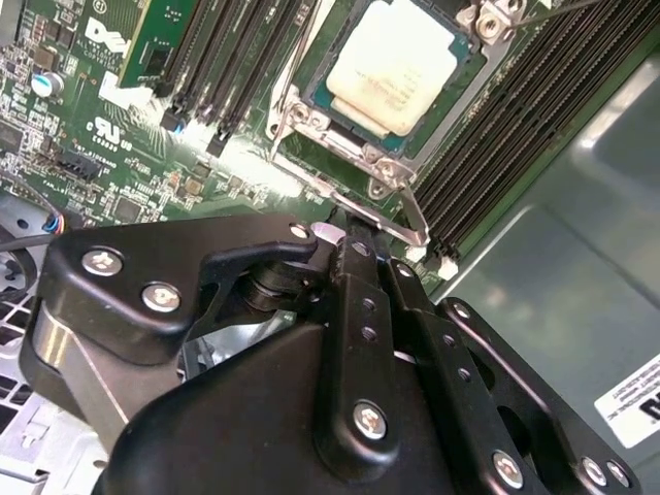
[INFO] the cpu cover seen at (310, 123) depth estimate: 178 mm
[INFO] the spot at pixel (637, 417) depth: 117 mm
[INFO] closest to lens, the spot at pixel (334, 46) or the spot at pixel (518, 228): the spot at pixel (334, 46)
[INFO] estimated depth of the locking lever seen at (411, 211): 199 mm
[INFO] lens-to-spot at pixel (438, 203) distance: 202 mm
[INFO] more distant of the spot at pixel (487, 261) / the spot at pixel (212, 91): the spot at pixel (487, 261)
[INFO] the spot at pixel (449, 156) distance from viewpoint: 191 mm
